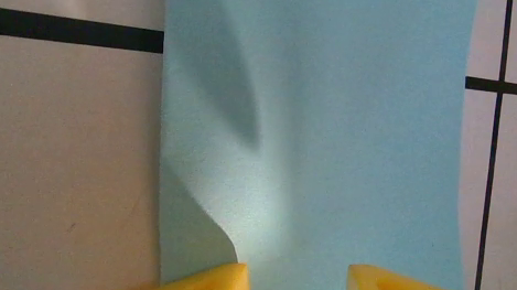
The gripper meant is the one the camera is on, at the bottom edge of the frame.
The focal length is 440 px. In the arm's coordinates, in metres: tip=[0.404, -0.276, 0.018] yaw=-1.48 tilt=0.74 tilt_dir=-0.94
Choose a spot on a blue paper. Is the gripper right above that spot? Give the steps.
Blue paper: at (314, 65)
Going straight down, the gripper lands at: (274, 272)
Offset right in the image ≈ 0.011 m
Offset up in the image ≈ 0.047 m
Image right, in the arm's axes = (cos(yaw), sin(yaw)) = (cos(-1.48), sin(-1.48)) = (0.091, -0.996)
Image up, in the arm's axes = (-sin(yaw), cos(yaw)) = (0.996, 0.091)
Move = offset right * image right + offset up * image up = 0.011 * (0.091, -0.996) + 0.047 * (0.996, 0.091) = (0.048, -0.007) m
Target = tip + move = (0.404, -0.276) + (0.048, -0.007) = (0.452, -0.283) m
Length of the move = sqrt(0.048^2 + (-0.007)^2) = 0.049 m
Lined up (within 0.02 m)? 0.049 >= 0.02, so no
